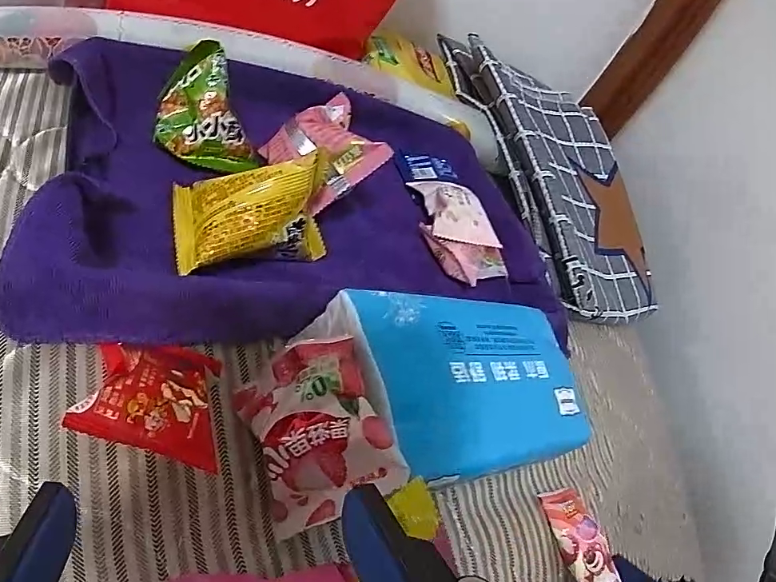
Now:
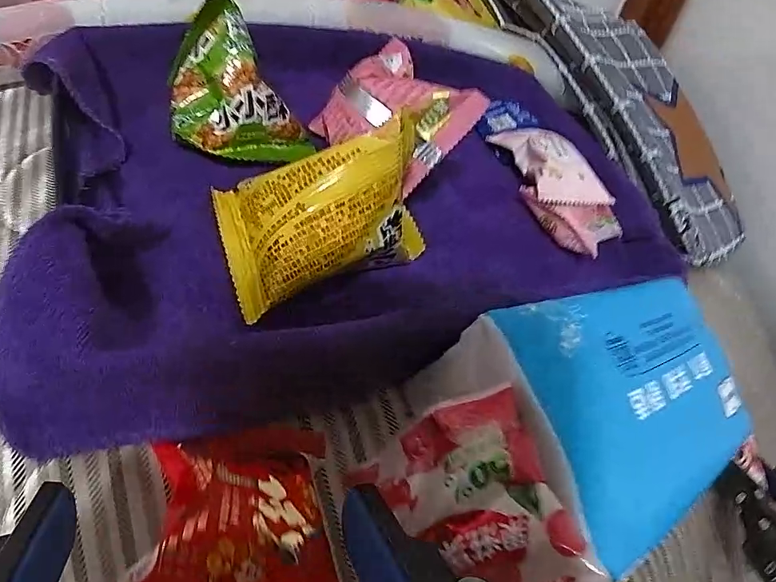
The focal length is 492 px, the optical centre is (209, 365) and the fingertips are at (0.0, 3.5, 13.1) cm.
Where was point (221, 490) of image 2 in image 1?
[144, 365]
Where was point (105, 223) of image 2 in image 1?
[96, 190]
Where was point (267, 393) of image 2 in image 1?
[187, 322]
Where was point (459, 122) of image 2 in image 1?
[367, 165]
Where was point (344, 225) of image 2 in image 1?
[260, 220]
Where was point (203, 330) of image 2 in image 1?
[151, 272]
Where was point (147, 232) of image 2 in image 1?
[123, 203]
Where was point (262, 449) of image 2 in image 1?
[176, 354]
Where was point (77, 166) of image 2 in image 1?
[80, 146]
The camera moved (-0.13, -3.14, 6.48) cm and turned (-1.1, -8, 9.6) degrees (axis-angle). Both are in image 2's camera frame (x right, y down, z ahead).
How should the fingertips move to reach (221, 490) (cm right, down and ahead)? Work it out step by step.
In image 1: (144, 365)
Lens distortion: small
Corrected for the turn = (144, 365) rotated by (1.1, 8, -9.6) degrees = (213, 361)
Parallax in y = 361 - 490 = -129 px
Pixels from centre = 361 - 365 = -4 px
Depth = (focal length * move down - pixels from centre * move ahead) / parallax = (492 * (-3.14) - (-4) * 6.48) / (-129) = (-1544.88 - (-25.92)) / (-129) = -1518.96 / (-129) = 11.8 cm
Right of the camera = (x - centre x) * depth / focal length = (221 - 209) * 11.8 / 492 = 0.3 cm
Down from the camera = (y - centre y) * depth / focal length = (490 - 365) * 11.8 / 492 = 3.0 cm
From the fingertips = (right, down, depth) - fingertips = (0.3, 3.0, 11.8) - (0.0, 3.5, 13.1) = (0.3, -0.5, -1.3) cm
Between the fingers? yes
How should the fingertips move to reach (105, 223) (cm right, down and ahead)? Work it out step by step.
In image 1: (96, 190)
Lens distortion: too large to triangulate
Estimated depth: about 15.0 cm
Right of the camera: about -3.3 cm
Down from the camera: about -4.5 cm
From the fingertips = (right, down, depth) - fingertips = (-3.3, -4.5, 15.0) - (0.0, 3.5, 13.1) = (-3.3, -8.0, 1.9) cm
Between the fingers? no
